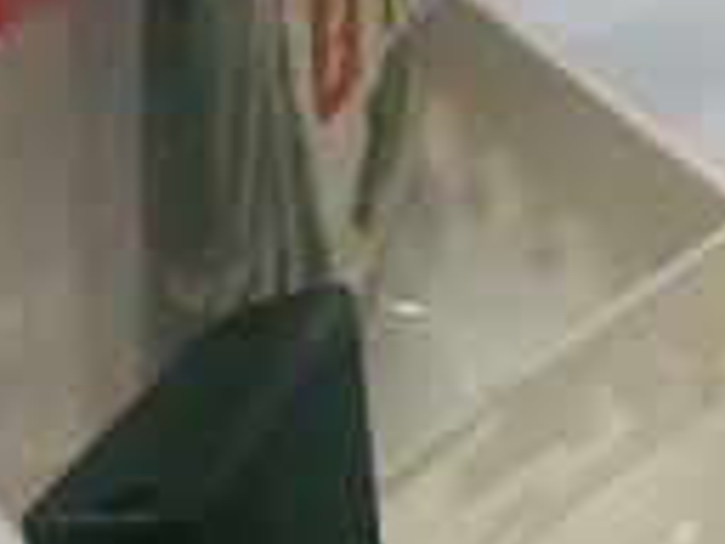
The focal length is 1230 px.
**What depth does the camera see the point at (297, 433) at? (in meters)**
0.093

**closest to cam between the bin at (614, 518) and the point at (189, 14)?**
point at (189, 14)

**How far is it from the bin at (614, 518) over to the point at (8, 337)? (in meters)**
0.136

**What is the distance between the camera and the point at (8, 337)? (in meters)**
0.289

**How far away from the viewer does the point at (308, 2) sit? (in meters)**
0.151

